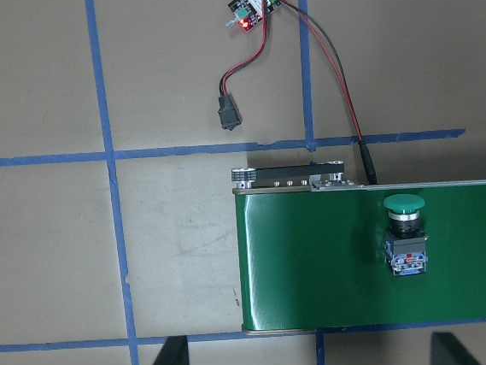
Sighting down the gripper, is the green cap near (x=403, y=203) within 5 centimetres of that line? Answer in JSON.

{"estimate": false}

